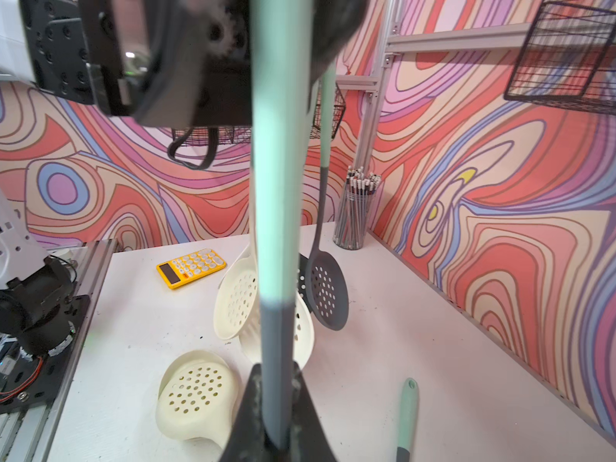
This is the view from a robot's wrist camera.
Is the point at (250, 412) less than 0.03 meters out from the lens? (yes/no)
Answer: No
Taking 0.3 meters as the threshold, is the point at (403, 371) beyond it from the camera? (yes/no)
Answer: Yes
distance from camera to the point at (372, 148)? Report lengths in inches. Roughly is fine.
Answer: About 33 inches
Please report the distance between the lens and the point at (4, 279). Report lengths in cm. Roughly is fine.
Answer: About 28 centimeters
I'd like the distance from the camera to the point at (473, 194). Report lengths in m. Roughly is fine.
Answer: About 0.59 meters
